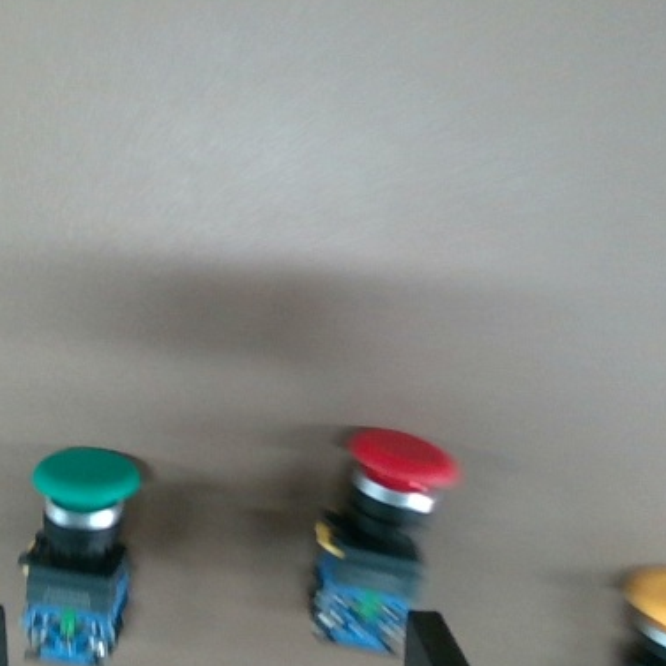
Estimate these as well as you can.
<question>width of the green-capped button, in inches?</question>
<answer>1.5 inches</answer>
